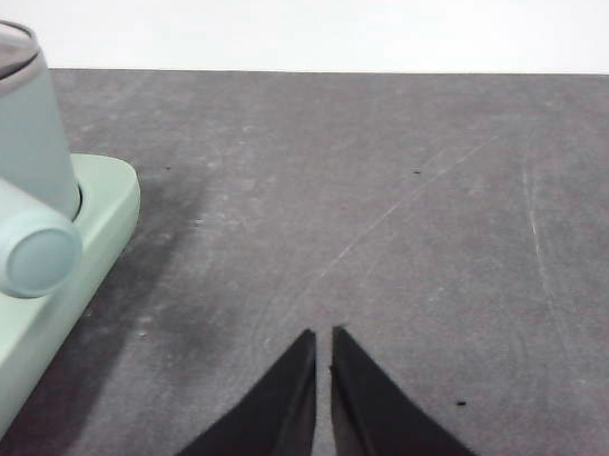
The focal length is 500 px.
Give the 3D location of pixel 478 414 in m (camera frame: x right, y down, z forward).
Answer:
(0.084, 0.090, 0.242)

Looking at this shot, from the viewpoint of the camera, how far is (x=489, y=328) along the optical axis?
0.946ft

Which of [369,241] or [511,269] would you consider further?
[369,241]

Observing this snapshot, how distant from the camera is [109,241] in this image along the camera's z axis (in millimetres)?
294

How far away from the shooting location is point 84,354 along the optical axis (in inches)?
10.98

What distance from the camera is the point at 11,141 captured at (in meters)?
0.24

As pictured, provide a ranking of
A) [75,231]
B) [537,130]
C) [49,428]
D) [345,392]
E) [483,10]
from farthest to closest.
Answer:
[483,10], [537,130], [49,428], [75,231], [345,392]

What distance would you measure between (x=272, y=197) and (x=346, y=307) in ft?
0.47

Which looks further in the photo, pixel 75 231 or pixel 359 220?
pixel 359 220

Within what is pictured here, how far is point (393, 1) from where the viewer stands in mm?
634

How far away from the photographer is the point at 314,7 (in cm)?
64.6

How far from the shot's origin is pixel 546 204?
1.312 feet

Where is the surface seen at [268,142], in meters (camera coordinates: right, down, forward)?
(-0.036, -0.085, 0.503)

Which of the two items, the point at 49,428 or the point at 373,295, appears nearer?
the point at 49,428

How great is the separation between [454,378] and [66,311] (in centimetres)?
19.8

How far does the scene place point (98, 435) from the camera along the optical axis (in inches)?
9.35

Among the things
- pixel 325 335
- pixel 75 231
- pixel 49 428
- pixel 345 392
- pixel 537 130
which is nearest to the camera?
pixel 345 392

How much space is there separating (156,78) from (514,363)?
22.57 inches

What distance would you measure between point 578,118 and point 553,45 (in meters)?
0.15

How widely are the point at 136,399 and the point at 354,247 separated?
17.2cm

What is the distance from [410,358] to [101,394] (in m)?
0.16

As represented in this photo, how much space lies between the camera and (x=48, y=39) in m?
0.70

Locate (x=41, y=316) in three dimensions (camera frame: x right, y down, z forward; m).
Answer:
(-0.117, 0.040, 0.230)
